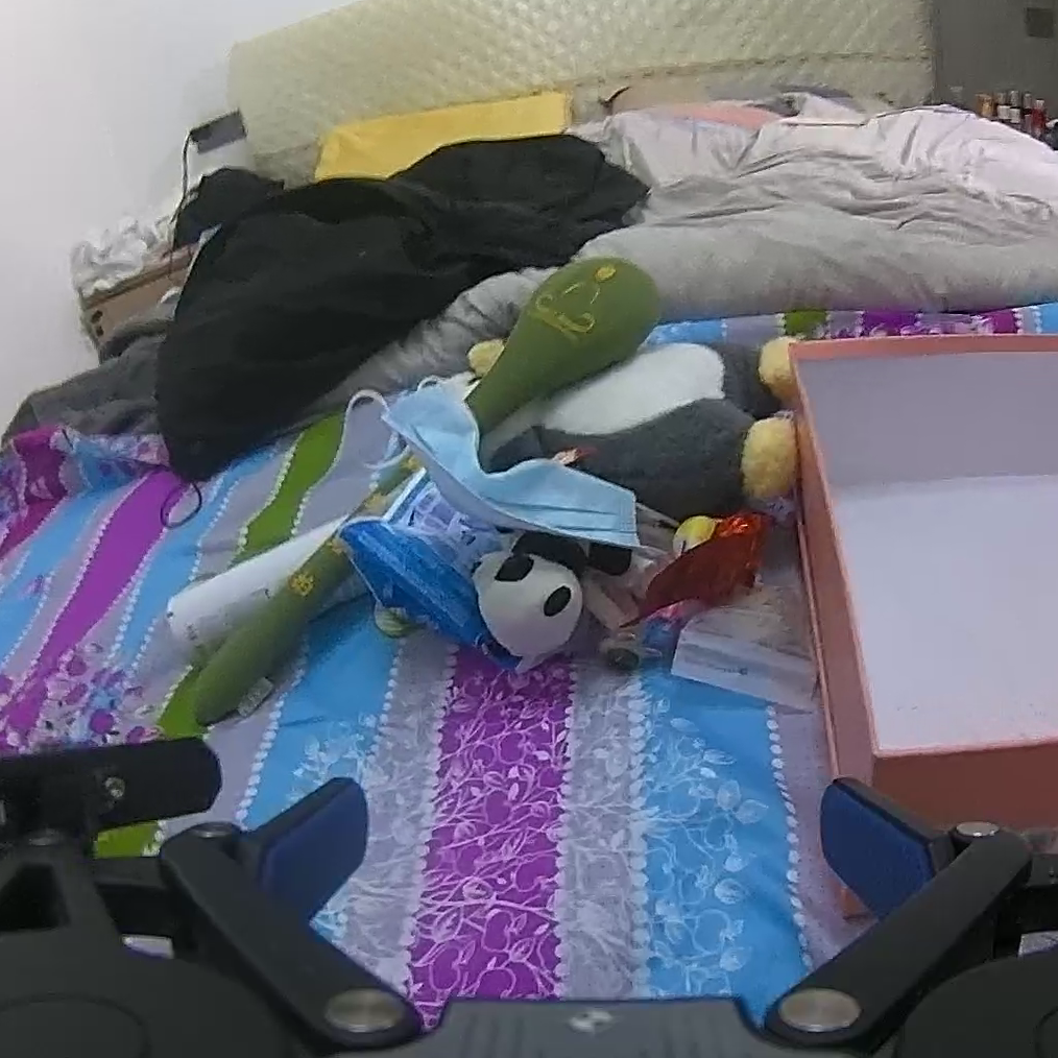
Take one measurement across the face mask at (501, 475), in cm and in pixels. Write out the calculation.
Actual size ≈ 15.4 cm
Edge pixels: (386, 408), (621, 546)
Apparent size = √((621 − 386)² + (546 − 408)²) = 273 px
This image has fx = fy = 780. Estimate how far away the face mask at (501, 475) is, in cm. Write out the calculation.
Depth = focal length × actual size ÷ apparent size = 780 × 15.4 ÷ 273 = 44.0 cm
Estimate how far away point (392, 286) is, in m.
0.710
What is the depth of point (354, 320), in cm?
70.9
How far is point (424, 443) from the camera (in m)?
0.400
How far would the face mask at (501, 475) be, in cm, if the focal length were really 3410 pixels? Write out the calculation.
Depth = focal length × actual size ÷ apparent size = 3410 × 15.4 ÷ 273 = 192.4 cm
